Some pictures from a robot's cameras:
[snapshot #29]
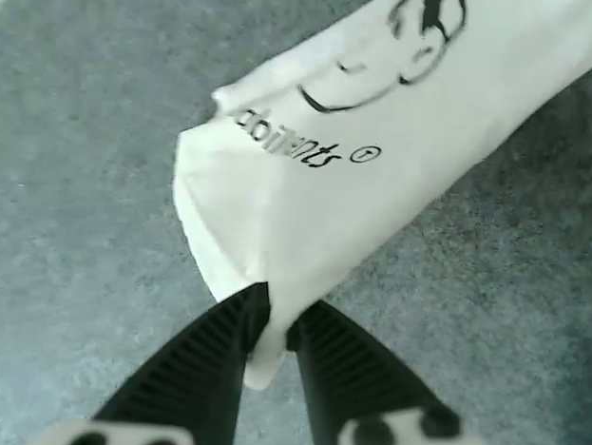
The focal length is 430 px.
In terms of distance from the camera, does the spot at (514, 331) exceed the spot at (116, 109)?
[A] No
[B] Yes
A

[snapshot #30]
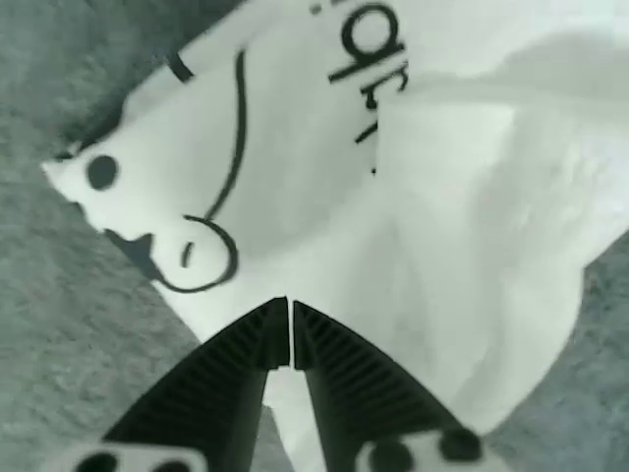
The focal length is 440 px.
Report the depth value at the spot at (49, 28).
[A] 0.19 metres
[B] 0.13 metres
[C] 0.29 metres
B

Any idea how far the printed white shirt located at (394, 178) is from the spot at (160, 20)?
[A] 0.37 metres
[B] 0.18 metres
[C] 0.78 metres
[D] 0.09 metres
D

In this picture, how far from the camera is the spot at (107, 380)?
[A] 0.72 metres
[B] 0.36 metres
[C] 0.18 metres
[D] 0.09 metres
C

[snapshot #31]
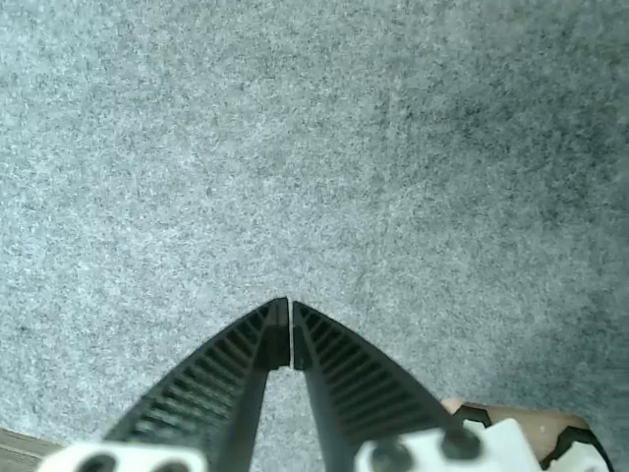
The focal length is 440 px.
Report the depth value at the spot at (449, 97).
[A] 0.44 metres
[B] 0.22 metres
B

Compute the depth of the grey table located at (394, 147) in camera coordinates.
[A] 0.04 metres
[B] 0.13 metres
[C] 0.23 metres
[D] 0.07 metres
C

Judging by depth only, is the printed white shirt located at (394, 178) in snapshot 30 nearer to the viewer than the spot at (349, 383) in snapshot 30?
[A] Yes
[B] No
B

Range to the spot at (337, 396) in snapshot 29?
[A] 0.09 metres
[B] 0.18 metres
A

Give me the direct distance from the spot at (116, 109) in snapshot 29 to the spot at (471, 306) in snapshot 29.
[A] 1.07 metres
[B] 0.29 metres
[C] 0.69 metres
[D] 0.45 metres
B

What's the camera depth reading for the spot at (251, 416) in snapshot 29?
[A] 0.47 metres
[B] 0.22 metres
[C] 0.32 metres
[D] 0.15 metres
C

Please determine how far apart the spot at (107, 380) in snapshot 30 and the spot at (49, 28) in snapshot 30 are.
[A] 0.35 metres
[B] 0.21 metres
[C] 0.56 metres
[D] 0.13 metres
D

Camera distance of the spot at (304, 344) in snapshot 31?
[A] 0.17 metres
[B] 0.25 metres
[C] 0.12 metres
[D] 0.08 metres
C

